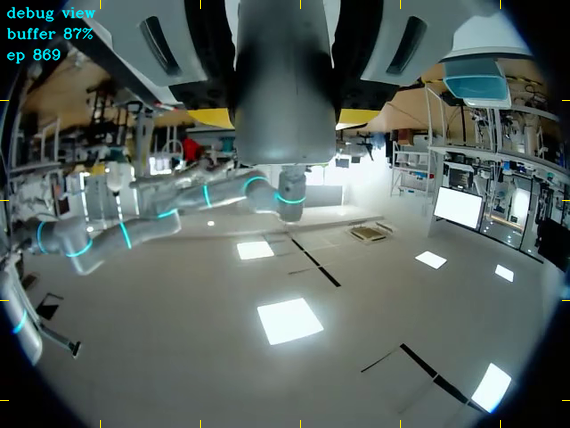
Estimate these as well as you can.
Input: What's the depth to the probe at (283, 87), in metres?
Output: ~0.07 meters
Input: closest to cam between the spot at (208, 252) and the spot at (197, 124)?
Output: The spot at (197, 124)
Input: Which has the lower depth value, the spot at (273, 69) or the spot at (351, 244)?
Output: The spot at (273, 69)
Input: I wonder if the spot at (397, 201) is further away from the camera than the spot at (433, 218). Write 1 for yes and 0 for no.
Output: 1
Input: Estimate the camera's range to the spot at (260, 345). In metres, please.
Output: ~1.50 meters
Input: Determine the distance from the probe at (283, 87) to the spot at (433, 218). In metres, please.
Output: ~5.27 meters
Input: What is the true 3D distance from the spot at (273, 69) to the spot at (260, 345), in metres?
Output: ~2.03 meters
